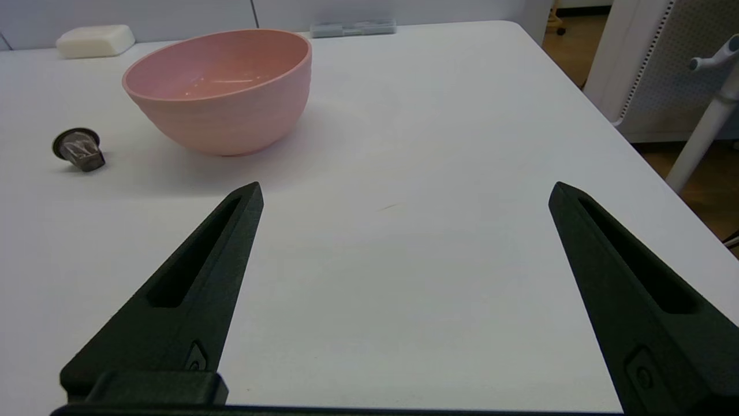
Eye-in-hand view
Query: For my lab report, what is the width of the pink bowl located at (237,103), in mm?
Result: Approx. 140 millimetres.
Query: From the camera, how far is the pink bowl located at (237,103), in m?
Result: Approx. 0.292 metres.
